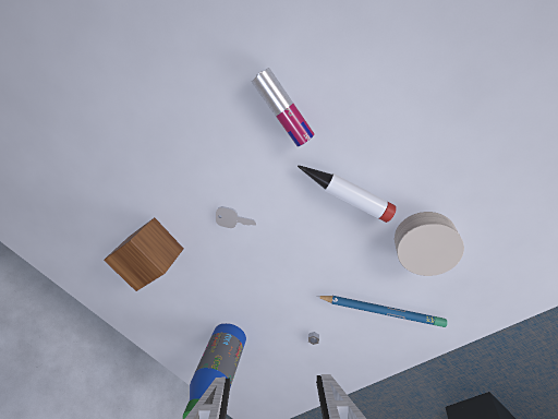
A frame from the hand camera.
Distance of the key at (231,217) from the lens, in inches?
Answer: 13.6 in
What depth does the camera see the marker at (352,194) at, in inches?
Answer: 11.6 in
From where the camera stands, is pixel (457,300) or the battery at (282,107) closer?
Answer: The battery at (282,107)
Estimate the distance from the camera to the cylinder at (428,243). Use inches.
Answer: 11.7 in
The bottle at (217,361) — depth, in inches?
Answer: 14.7 in
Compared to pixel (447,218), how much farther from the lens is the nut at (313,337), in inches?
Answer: 3.7 in
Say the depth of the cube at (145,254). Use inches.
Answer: 13.1 in
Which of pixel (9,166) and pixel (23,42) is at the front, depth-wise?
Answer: Pixel (23,42)
